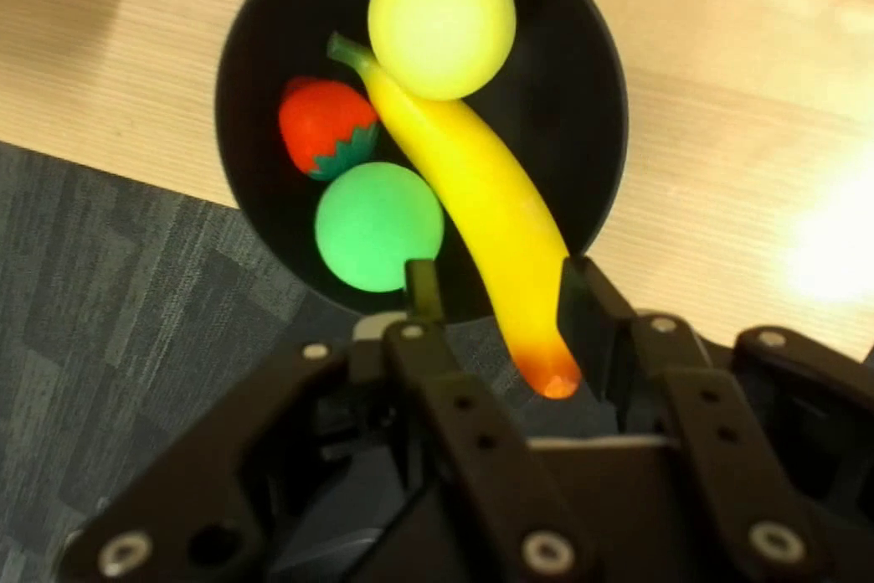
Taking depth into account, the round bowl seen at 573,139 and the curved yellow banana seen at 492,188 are 56 millimeters apart.
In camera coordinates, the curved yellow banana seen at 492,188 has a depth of 249 millimeters.
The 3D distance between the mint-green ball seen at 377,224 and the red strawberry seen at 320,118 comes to 60 millimeters.
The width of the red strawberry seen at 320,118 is 48 millimeters.
